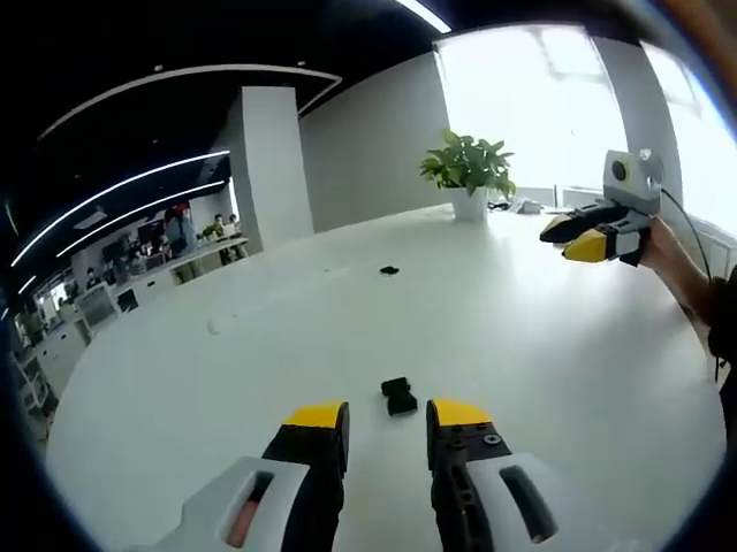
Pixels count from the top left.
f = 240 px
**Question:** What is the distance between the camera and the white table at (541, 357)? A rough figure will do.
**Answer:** Roughly 170 millimetres.

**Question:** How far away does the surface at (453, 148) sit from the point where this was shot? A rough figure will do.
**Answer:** I'd say 759 millimetres.

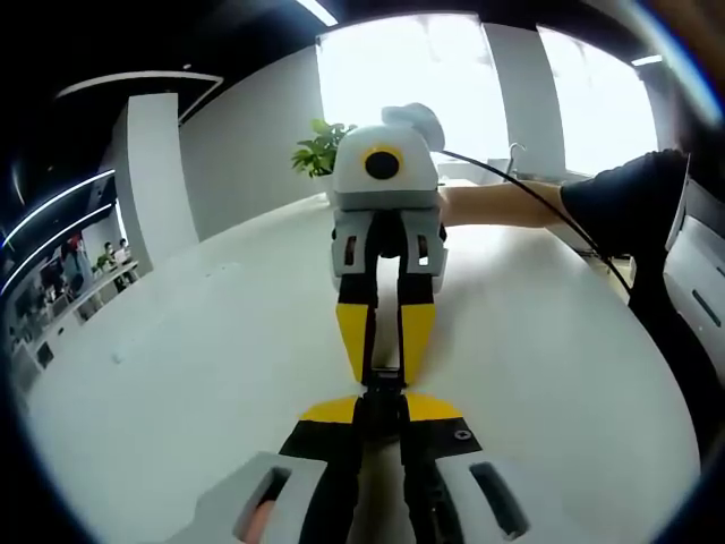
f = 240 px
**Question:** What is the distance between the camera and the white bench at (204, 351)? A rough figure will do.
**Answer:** Roughly 187 millimetres.

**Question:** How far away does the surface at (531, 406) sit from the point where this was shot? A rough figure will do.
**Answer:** I'd say 108 millimetres.

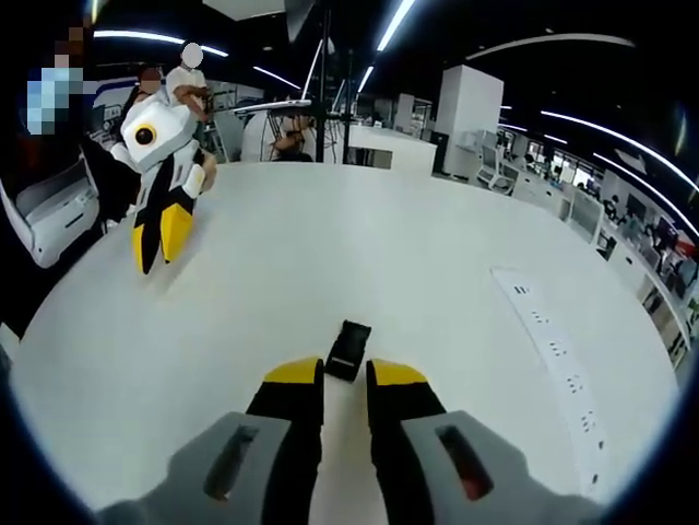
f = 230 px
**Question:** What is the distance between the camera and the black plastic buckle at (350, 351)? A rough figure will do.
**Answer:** Roughly 135 millimetres.

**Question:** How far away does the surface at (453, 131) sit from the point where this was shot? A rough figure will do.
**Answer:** I'd say 3582 millimetres.

